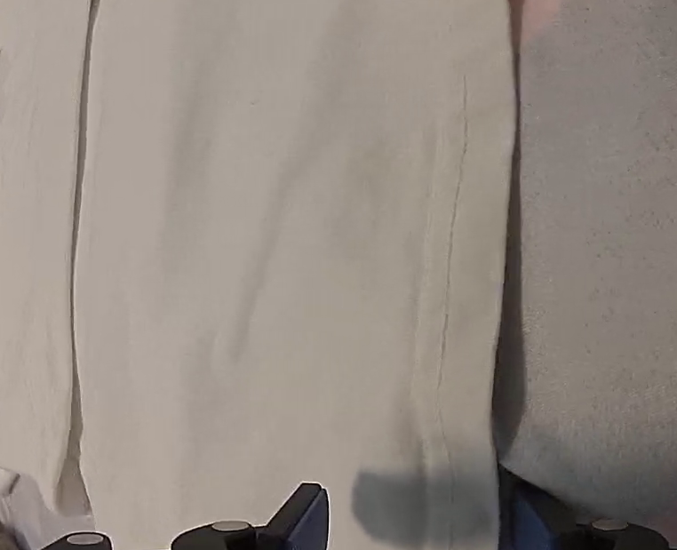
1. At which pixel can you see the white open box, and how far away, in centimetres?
No white open box in this image.
2. Is distance camera to the cream garment at pixel x=277, y=174 smaller than 10 centimeters?
No.
